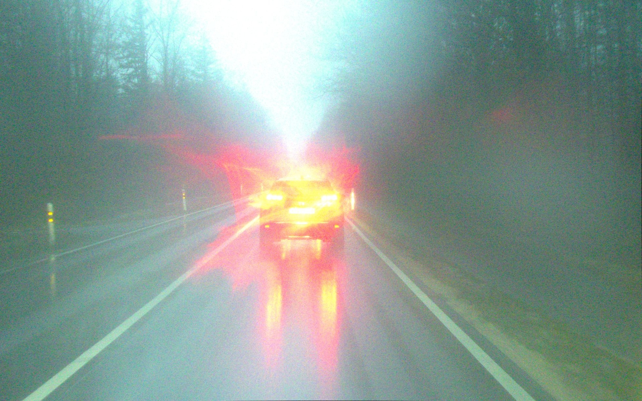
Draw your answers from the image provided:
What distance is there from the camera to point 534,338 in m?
11.0

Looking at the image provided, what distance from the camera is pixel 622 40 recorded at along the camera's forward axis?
96.2ft

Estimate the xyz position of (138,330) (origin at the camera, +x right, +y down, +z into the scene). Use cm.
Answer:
(-182, 135, 1161)

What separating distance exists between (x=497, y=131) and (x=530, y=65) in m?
10.3

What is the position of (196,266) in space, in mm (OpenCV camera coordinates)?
(-1932, 1096, 18058)

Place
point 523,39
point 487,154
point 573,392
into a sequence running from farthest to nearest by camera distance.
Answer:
point 487,154 → point 523,39 → point 573,392

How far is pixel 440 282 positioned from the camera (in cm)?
1706

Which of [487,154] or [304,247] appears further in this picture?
[487,154]

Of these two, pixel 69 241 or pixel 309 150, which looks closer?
pixel 309 150

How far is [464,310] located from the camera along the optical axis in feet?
44.7

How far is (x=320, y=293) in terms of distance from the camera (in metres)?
22.4

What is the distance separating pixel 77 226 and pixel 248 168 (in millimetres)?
6946

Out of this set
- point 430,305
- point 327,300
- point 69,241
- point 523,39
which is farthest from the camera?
point 523,39

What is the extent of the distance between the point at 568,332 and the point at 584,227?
25.6 meters

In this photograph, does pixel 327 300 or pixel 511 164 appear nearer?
pixel 327 300

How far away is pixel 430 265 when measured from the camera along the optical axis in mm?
19960

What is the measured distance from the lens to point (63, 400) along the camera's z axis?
7.84 metres

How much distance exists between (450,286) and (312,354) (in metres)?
6.71

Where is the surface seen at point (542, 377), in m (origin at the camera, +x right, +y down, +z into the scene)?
(1.78, 1.44, 9.13)

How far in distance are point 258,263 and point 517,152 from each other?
82.8ft

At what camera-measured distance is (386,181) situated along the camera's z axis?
73.6 ft

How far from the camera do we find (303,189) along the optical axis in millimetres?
22473

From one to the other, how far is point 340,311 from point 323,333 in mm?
536
